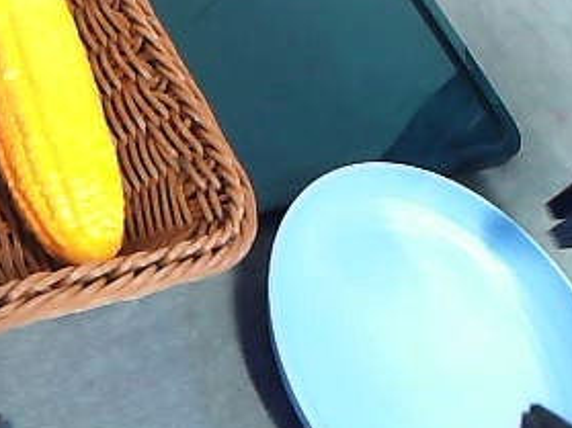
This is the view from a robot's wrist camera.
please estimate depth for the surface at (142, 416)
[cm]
Around 35.7 centimetres.
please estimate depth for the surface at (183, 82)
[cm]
Around 37.4 centimetres.
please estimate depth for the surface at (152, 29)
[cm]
Around 38.5 centimetres.
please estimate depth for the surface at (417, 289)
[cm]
Around 47.3 centimetres.
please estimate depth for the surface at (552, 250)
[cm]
Around 55.0 centimetres.
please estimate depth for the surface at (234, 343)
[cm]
Around 39.8 centimetres.
